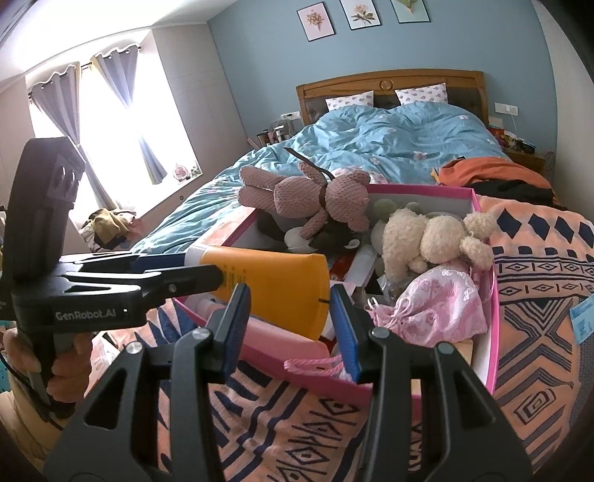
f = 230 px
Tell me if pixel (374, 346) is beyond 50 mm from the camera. Yes
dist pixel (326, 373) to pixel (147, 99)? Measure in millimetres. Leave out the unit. 2668
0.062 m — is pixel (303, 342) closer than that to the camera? No
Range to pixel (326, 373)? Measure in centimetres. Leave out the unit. 12.0
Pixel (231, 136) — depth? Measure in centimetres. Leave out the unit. 256.0
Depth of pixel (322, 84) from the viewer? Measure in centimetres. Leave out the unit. 180.5
